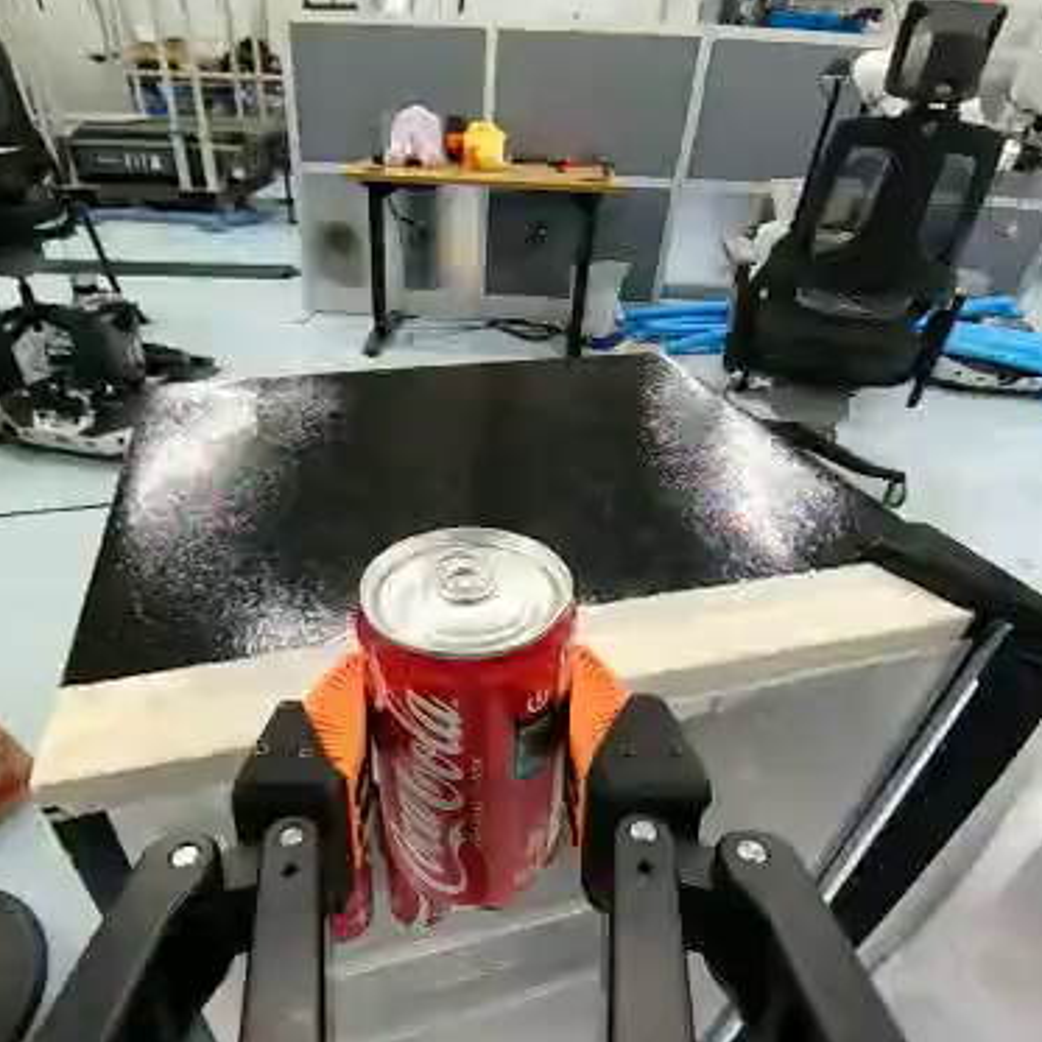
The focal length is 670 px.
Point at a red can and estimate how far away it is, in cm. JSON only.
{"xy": [467, 761], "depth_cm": 16.8}
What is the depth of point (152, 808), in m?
0.263
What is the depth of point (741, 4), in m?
2.602
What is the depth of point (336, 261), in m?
3.226
